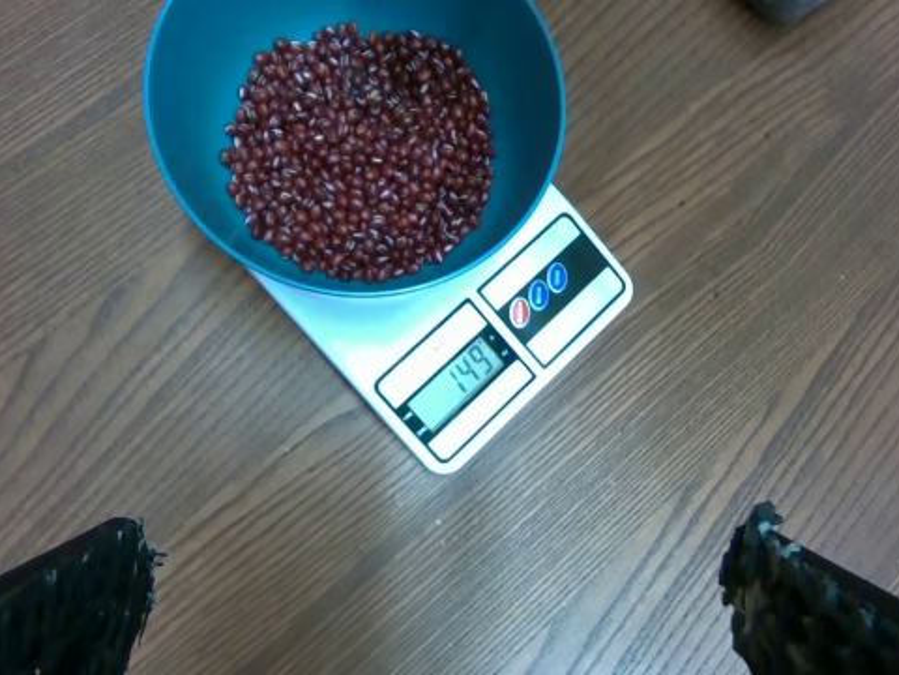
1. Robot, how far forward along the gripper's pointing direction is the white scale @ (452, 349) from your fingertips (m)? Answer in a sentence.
The axial distance from the jaws to the white scale @ (452, 349) is 0.209 m.
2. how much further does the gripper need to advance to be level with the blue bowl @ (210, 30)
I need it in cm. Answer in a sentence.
Measured along the approach axis, the fingertips are short of the blue bowl @ (210, 30) by 22.2 cm.
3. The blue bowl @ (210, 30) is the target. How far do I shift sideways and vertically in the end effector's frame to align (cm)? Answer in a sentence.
In the end effector's frame, pointing the fingers straight at the blue bowl @ (210, 30) calls for a shift of 10.3 cm left and 7.7 cm up.
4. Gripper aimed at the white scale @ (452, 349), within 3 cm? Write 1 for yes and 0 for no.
0
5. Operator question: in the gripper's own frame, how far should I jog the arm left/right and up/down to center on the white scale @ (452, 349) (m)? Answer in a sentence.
In the gripper frame, pointing the fingers straight at the white scale @ (452, 349) calls for a shift of 0.002 m right and 0.071 m down.
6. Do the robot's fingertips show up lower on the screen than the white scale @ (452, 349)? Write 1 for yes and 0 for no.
1.
